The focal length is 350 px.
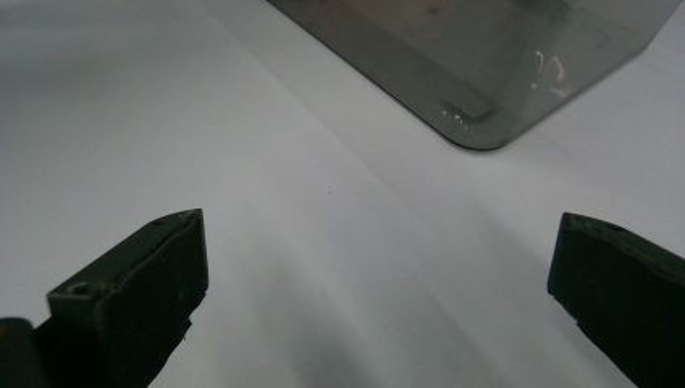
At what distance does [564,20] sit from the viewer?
0.230 meters

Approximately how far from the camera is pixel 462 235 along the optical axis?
14.5 centimetres

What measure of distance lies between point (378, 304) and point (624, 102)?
173 millimetres

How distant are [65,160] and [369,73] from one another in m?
0.167

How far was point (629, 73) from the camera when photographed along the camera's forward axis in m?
0.198

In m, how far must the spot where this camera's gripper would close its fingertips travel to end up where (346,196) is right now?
0.046

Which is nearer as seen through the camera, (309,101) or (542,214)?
(542,214)

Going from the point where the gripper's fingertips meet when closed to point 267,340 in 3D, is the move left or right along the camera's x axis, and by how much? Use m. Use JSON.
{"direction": "left", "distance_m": 0.035}

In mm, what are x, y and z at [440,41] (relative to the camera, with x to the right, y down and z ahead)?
(63, -97, 221)

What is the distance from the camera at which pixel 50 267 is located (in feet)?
0.472

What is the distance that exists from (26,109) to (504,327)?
0.269 meters

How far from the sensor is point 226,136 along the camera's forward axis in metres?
0.182

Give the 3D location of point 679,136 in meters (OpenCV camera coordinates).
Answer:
(0.165, -0.029, 0.170)

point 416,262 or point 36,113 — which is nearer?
point 416,262

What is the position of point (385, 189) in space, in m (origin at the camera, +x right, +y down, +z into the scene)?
(0.020, -0.002, 0.159)

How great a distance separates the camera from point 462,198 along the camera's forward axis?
15.5 centimetres

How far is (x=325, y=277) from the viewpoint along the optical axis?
0.137m

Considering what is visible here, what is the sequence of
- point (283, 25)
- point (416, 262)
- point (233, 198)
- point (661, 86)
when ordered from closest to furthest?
1. point (416, 262)
2. point (233, 198)
3. point (661, 86)
4. point (283, 25)

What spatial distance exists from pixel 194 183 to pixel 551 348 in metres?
0.159

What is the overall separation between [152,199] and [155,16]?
16.6cm

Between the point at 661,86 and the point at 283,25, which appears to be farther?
the point at 283,25

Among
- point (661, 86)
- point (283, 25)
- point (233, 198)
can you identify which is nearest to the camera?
point (233, 198)

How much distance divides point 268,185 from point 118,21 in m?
0.195

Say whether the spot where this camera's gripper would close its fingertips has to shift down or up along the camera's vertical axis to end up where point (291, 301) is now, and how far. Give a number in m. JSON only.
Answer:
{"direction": "down", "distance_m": 0.032}

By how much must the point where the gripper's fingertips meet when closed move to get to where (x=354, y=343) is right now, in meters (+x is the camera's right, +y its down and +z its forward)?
(-0.004, 0.044, 0.010)

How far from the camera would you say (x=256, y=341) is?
124mm

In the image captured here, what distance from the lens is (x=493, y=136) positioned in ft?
0.569
